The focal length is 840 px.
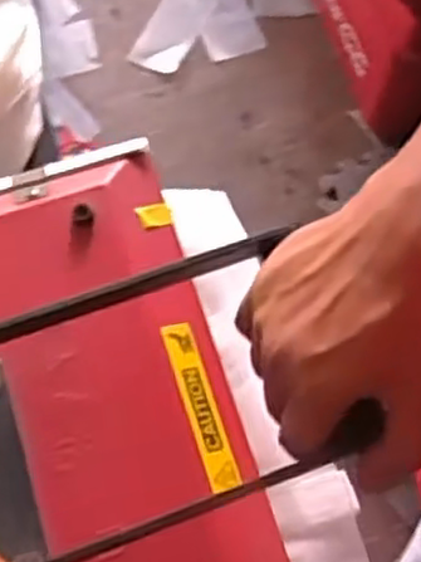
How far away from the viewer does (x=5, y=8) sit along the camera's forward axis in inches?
28.53

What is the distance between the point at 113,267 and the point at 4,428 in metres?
0.116

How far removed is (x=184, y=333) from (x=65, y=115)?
3.947 feet

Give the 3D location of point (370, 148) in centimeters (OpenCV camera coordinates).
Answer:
(31.4, -26.1, 161.1)

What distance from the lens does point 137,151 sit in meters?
0.576

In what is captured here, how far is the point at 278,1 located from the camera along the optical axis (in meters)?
1.777

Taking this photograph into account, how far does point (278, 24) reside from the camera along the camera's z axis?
5.708 ft

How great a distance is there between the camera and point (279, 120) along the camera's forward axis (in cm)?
168.1

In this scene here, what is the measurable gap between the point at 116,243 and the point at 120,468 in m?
0.140

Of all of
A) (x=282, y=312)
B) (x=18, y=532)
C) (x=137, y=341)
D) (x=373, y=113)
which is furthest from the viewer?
(x=373, y=113)

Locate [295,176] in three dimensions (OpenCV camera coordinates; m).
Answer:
(0.170, -0.208, 1.635)

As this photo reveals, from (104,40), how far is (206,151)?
1.071 ft

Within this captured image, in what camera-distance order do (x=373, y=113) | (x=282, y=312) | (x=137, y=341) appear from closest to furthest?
(x=282, y=312), (x=137, y=341), (x=373, y=113)

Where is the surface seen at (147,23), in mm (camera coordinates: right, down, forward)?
(-134, -553, 1751)

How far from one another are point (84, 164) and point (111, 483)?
21.1 centimetres

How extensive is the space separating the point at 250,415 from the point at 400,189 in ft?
0.732

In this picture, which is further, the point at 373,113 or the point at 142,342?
the point at 373,113

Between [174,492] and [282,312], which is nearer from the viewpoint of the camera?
[282,312]

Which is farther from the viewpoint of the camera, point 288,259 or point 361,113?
point 361,113

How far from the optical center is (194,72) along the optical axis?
1707mm

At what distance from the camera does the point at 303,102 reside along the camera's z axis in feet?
5.541

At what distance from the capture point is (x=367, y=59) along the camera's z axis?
149.2 cm

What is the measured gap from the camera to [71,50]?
170.2 centimetres
